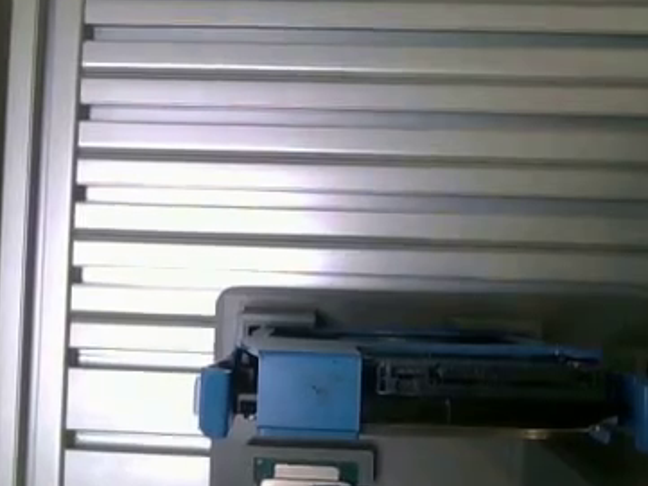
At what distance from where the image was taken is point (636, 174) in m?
0.336

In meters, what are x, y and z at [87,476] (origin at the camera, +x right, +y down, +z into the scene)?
(-0.114, 0.112, 0.333)

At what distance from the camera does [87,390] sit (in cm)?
33.4

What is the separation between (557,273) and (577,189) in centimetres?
4.1

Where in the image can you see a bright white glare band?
(198,223)

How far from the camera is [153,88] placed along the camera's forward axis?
13.38 inches

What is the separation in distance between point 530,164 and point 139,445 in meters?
0.228

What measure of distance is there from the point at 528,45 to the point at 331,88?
9.6cm

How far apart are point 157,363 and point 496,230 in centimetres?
17.2

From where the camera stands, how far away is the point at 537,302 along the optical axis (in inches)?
13.16

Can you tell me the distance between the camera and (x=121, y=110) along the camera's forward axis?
34.1 cm

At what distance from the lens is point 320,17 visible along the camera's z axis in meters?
0.340

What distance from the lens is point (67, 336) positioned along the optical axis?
0.335 metres

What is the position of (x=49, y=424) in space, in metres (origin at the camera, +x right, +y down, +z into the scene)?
(-0.132, 0.087, 0.333)

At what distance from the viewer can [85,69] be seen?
0.342m
